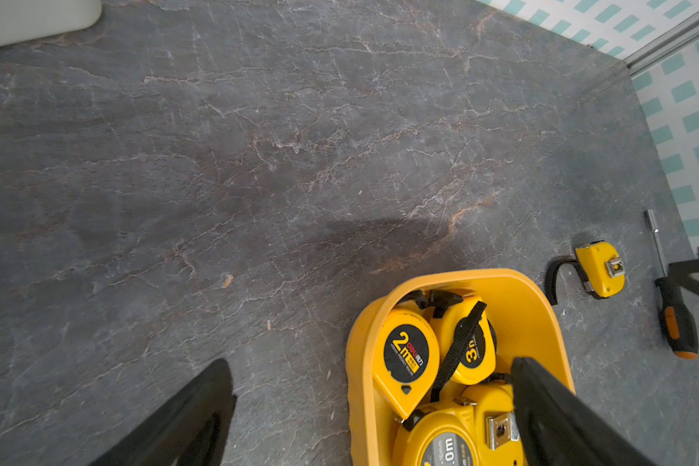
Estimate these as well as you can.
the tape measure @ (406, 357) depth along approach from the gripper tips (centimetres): 7.5
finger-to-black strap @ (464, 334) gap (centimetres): 13.6
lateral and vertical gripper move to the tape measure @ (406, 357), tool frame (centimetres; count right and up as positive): (2.6, -8.5)
